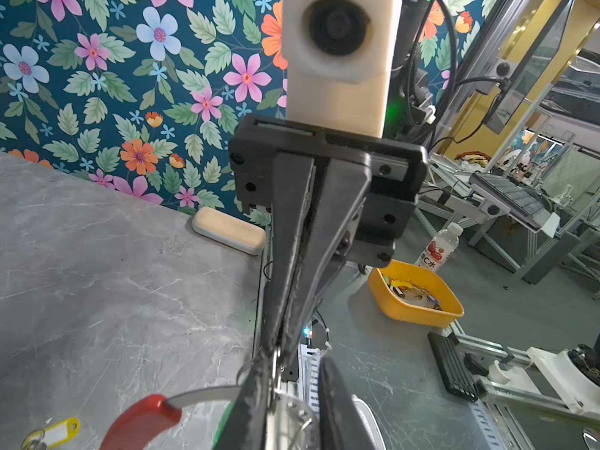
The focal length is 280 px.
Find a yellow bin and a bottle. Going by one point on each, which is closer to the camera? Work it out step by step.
Yellow bin: at (401, 311), depth ≈ 67.1 cm
Bottle: at (443, 244), depth ≈ 84.4 cm
Depths: 67.1 < 84.4
Closer to the camera: yellow bin
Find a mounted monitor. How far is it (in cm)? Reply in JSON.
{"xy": [538, 48], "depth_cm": 47.4}
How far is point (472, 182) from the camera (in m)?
0.592
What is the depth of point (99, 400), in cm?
35.5
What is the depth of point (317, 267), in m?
0.115
